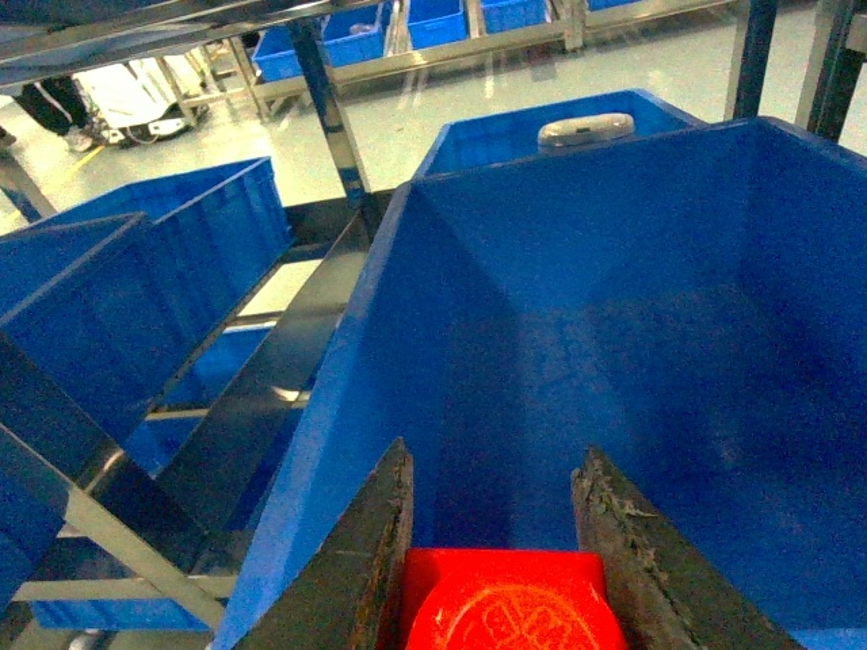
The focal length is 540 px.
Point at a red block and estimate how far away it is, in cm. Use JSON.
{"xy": [504, 601], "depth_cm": 7.0}
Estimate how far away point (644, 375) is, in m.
0.49
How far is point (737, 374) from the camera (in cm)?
46.7
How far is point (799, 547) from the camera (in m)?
0.33
